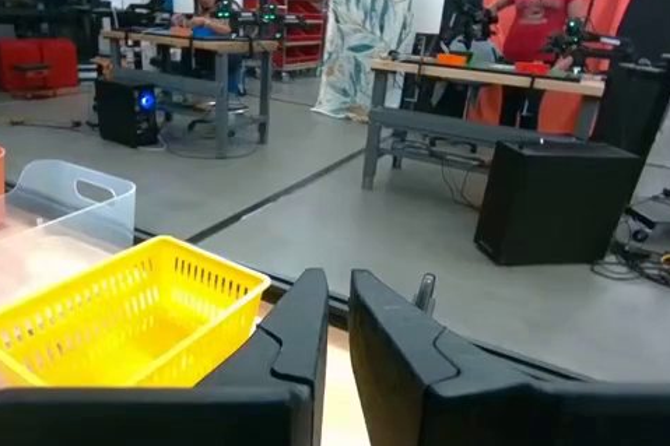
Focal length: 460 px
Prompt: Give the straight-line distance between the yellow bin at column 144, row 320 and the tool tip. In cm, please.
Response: 27.1 centimetres

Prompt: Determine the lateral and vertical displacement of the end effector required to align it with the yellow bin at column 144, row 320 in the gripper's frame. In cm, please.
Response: left 12.9 centimetres; down 13.6 centimetres

